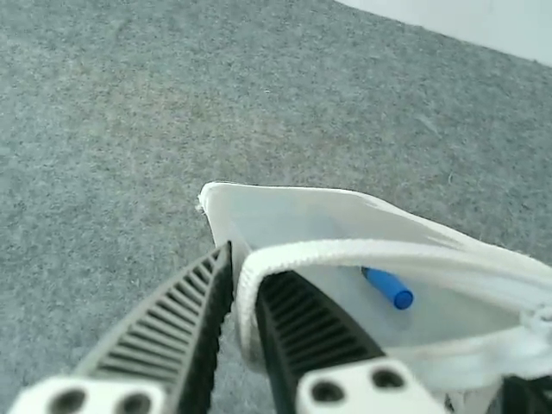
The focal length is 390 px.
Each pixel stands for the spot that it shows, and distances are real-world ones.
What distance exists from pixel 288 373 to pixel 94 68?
34.7 cm

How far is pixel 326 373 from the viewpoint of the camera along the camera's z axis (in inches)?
3.00

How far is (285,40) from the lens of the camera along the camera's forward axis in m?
0.367

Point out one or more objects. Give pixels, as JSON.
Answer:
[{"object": "pouch", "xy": [345, 221]}]

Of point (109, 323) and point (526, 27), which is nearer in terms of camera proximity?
point (109, 323)

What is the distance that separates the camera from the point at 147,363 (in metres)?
0.082

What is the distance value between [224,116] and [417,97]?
0.170 m

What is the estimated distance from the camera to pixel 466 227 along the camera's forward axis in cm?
29.6

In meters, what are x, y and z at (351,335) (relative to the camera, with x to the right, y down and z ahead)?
(0.017, 0.029, 0.089)

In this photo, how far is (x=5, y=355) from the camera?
0.821 feet

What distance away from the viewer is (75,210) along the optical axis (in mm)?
291

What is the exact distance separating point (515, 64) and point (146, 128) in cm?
34.1

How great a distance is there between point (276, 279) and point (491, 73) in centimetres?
34.6

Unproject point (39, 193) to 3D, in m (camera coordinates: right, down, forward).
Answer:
(-0.179, -0.013, 0.296)

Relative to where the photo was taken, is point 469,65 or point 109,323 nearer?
point 109,323

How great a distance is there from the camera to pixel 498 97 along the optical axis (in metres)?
0.348

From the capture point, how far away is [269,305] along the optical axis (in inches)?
4.13
